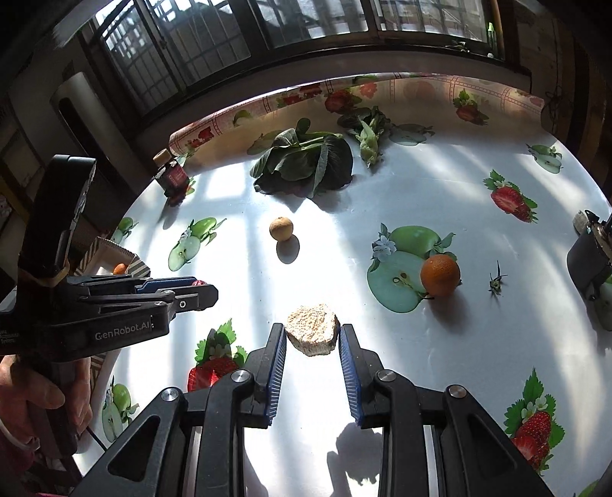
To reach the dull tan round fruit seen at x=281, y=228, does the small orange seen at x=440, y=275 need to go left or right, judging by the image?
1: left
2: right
1
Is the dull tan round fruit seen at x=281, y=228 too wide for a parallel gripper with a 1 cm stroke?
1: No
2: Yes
2
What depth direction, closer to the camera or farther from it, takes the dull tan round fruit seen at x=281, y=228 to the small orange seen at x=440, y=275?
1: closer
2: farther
1
